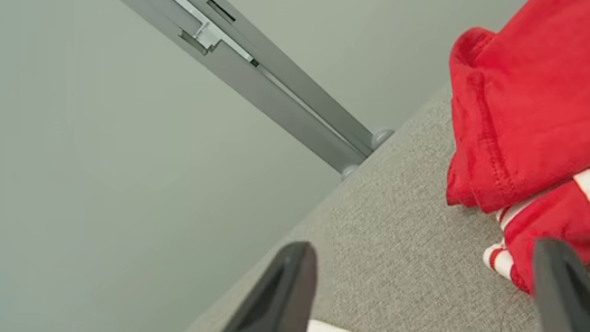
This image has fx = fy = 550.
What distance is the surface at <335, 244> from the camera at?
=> The camera is separated from the surface at <335, 244> by 35.3 cm.
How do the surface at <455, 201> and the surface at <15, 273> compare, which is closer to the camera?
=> Depth-wise, of the surface at <455, 201> and the surface at <15, 273>, the nearer is the surface at <455, 201>.
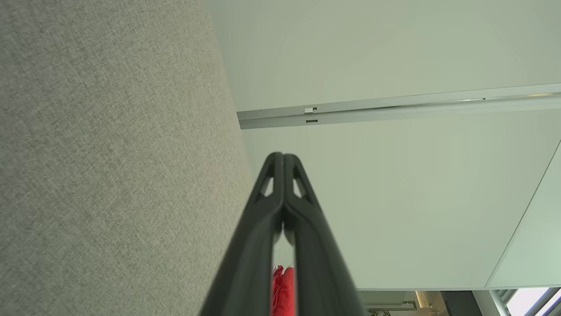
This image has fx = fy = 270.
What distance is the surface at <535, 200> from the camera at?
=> The camera is separated from the surface at <535, 200> by 85.6 cm.
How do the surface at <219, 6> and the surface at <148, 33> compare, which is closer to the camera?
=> Depth-wise, of the surface at <219, 6> and the surface at <148, 33>, the nearer is the surface at <148, 33>.
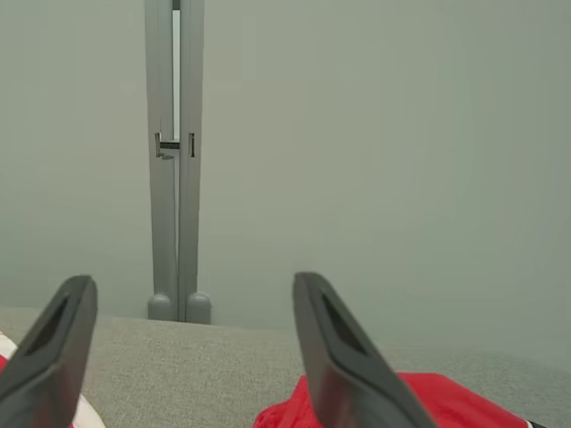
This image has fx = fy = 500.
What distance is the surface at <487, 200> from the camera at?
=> The camera is separated from the surface at <487, 200> by 63.0 cm.
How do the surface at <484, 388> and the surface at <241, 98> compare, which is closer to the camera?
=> Depth-wise, of the surface at <484, 388> and the surface at <241, 98>, the nearer is the surface at <484, 388>.
